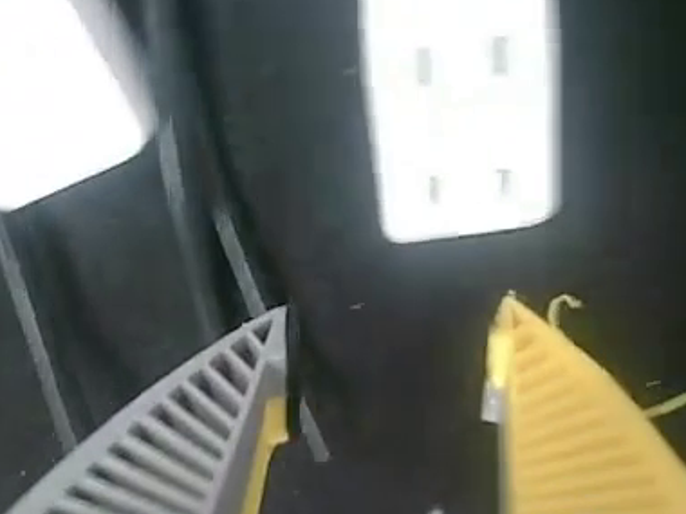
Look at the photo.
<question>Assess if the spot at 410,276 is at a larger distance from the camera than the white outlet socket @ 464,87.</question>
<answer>Yes</answer>
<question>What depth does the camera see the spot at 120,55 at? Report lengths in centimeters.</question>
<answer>13.5 cm</answer>
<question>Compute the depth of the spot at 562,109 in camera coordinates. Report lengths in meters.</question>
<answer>0.149 m</answer>
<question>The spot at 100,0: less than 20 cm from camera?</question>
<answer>Yes</answer>
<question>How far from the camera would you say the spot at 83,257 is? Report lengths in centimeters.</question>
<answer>16.5 cm</answer>
